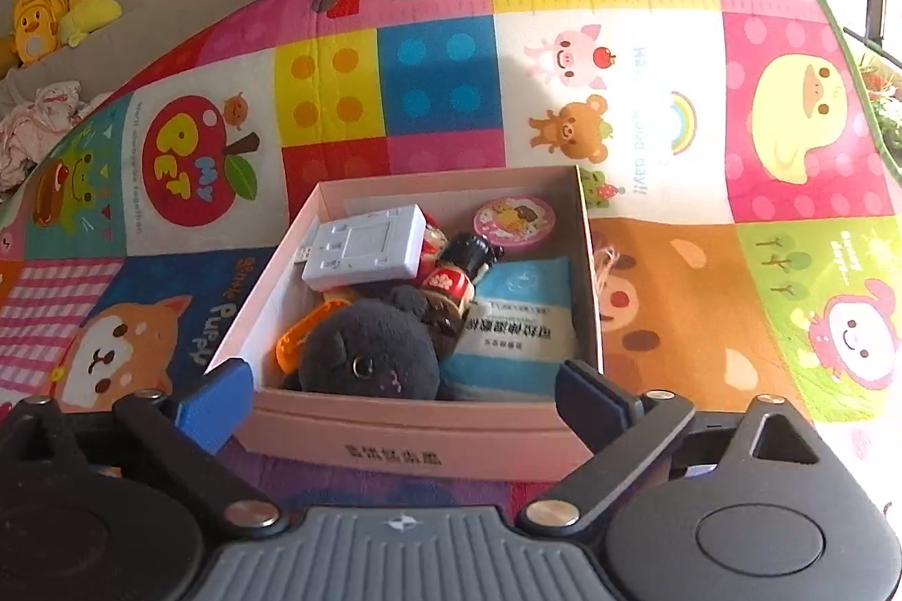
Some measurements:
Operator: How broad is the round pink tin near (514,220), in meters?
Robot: 0.057
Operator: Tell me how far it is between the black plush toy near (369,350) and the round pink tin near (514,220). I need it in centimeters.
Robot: 15.6
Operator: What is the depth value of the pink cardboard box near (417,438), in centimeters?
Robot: 22.3
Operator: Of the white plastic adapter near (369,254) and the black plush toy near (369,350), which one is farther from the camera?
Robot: white plastic adapter
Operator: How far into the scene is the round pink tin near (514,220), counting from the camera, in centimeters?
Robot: 34.1
